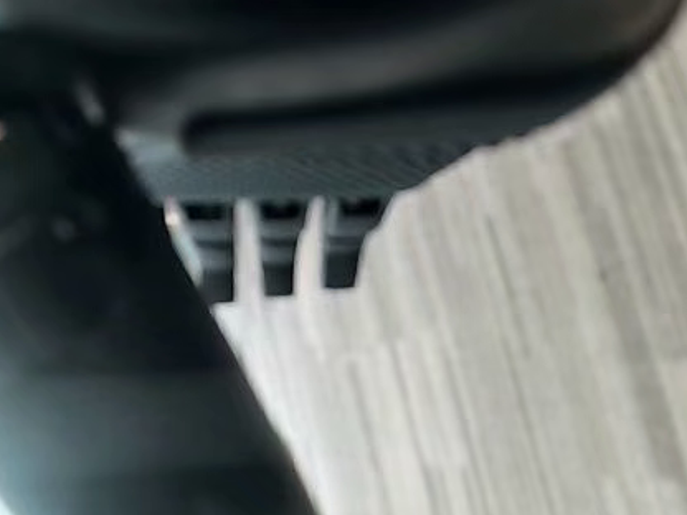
Operator: Please tell me the depth of pixel (349,390) as seen from the camera.
Robot: 77.6 cm.
Operator: What is the Euclidean distance between pixel (436,149) and pixel (215,434)?
Robot: 4.8 cm.
Operator: Report the depth value at pixel (344,146).
Robot: 6.8 cm.
